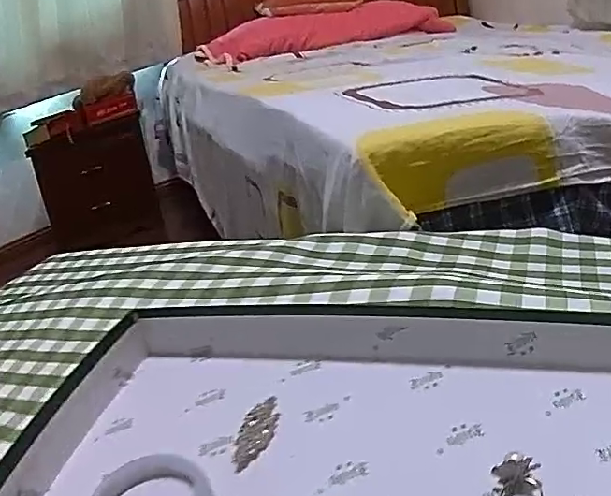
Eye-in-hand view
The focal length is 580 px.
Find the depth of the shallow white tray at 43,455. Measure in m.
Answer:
I'd say 0.282 metres.
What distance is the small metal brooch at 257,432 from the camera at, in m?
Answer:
0.284 metres or so.
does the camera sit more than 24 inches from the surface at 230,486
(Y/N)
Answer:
N
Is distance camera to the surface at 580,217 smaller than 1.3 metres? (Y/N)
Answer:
Y
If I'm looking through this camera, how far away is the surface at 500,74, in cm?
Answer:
The surface at 500,74 sits about 86.3 centimetres away.
